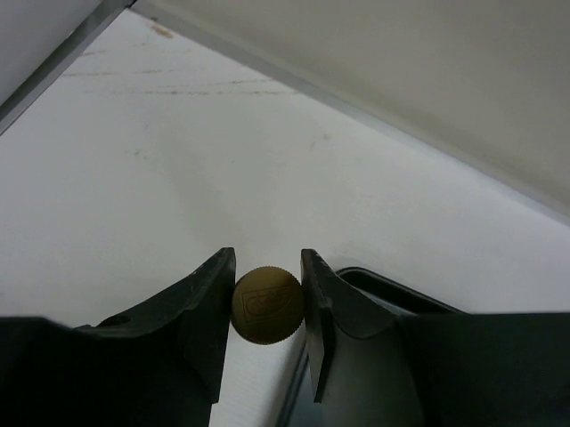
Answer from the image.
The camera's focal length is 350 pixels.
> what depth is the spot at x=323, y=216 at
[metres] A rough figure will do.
0.39 meters.
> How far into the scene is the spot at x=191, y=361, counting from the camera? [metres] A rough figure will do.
0.08 meters.
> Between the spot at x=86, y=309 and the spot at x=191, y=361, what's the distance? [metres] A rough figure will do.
0.28 meters.
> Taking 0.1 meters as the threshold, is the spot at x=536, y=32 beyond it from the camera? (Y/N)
Y.
